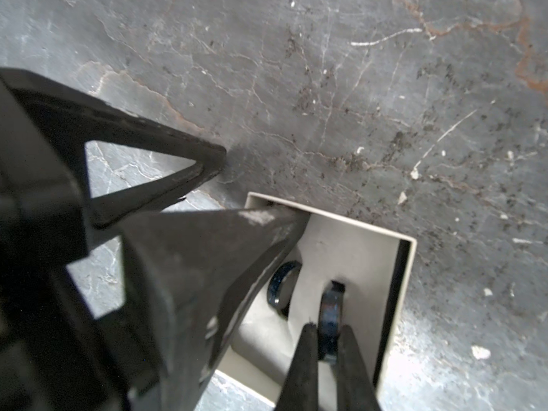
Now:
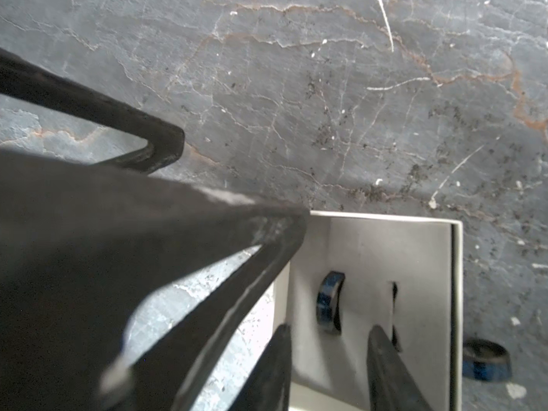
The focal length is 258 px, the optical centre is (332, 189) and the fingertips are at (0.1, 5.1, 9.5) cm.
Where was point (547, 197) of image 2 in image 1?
[540, 169]
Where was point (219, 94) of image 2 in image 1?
[198, 53]
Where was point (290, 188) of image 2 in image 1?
[272, 156]
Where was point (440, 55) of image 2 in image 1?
out of view
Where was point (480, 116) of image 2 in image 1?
[476, 76]
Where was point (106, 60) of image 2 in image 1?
[86, 17]
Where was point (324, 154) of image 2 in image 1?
[305, 120]
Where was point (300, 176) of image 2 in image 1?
[281, 143]
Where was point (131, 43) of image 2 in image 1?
out of view
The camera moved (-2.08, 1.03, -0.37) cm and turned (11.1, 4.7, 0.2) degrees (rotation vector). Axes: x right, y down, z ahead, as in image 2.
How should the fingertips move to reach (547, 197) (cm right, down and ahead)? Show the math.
In image 1: (540, 169)
Lens distortion: small
Corrected for the turn = (540, 169) rotated by (-11.1, -4.7, -0.2) degrees = (508, 218)
Parallax in x = 508 − 547 = -39 px
Pixels from centre = 508 − 332 = 176 px
Depth = (focal length × move right − pixels from centre × move ahead) ÷ parallax = (258 × (-2.08) − 176 × (-0.37)) ÷ (-39) = (-536.64 − (-65.12)) ÷ (-39) = -471.52 ÷ (-39) = 12.1 cm
Right of the camera = (x − centre x) × depth ÷ focal length = (547 − 332) × 12.1 ÷ 258 = 10.1 cm
Down from the camera = (y − centre y) × depth ÷ focal length = (197 − 189) × 12.1 ÷ 258 = 0.4 cm
Offset = (right, down, depth) − fingertips = (10.1, 0.4, 12.1) − (0.1, 5.1, 9.5) = (10.0, -4.7, 2.6) cm
Would the fingertips close on that exact spot? no
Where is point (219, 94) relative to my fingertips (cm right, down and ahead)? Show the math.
In image 1: (198, 53)
Lens distortion: small
Corrected for the turn = (198, 53) rotated by (-11.1, -4.7, -0.2) degrees = (182, 108)
Parallax in x = 182 − 219 = -37 px
Pixels from centre = 182 − 332 = -150 px
Depth = (focal length × move right − pixels from centre × move ahead) ÷ parallax = (258 × (-2.08) − (-150) × (-0.37)) ÷ (-37) = (-536.64 − 55.5) ÷ (-37) = -592.14 ÷ (-37) = 16.0 cm
Right of the camera ≈ -7.0 cm
Down from the camera ≈ -5.5 cm
Offset = (right, down, depth) − fingertips = (-7.0, -5.5, 16.0) − (0.1, 5.1, 9.5) = (-7.1, -10.6, 6.5) cm
Would the fingertips close on that exact spot? no
